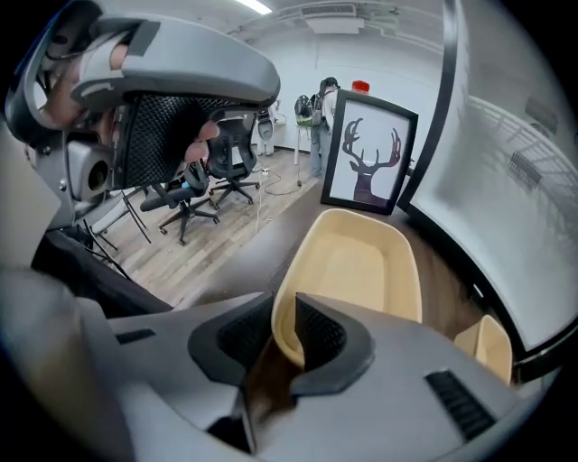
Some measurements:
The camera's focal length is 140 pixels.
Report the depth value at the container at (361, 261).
I'd estimate 0.16m.
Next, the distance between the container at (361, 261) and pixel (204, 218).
roughly 1.53m
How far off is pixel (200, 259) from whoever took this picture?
Roughly 0.99m.
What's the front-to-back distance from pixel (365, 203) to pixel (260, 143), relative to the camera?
Something like 2.57m.
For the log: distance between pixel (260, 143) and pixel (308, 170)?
roughly 1.39m
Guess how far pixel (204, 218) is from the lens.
1.33m.
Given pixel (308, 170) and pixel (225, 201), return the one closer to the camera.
Going with pixel (225, 201).
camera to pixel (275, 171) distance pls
The camera is 2.27m from pixel (275, 171).
